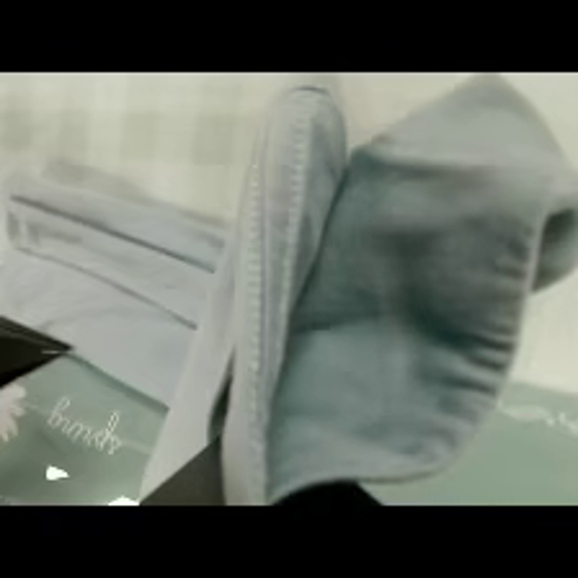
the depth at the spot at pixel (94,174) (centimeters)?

Depth: 53.4 cm.

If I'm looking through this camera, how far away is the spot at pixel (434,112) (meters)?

It's 0.376 m away.

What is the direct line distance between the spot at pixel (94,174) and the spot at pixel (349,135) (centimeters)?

About 24.6 cm, straight-line.

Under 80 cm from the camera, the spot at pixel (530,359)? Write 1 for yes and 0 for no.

1

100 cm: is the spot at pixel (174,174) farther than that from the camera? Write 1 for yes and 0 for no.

0

